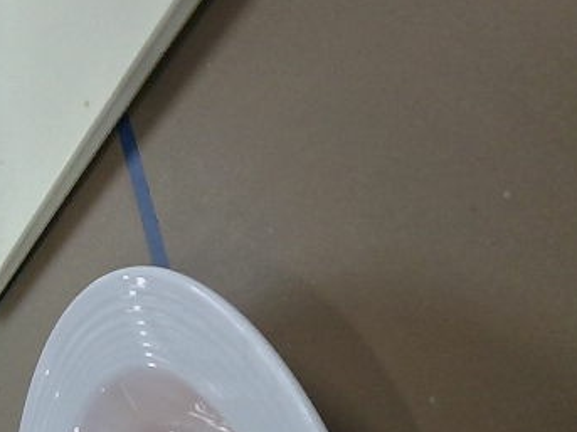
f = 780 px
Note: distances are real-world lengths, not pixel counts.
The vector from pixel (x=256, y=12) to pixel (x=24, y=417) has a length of 17 cm.
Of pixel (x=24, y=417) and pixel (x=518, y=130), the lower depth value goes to pixel (x=518, y=130).
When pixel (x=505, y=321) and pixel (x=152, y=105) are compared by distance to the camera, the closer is pixel (x=505, y=321).
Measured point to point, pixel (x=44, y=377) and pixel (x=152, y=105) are 11 cm apart.
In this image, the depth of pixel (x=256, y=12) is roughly 24 cm.
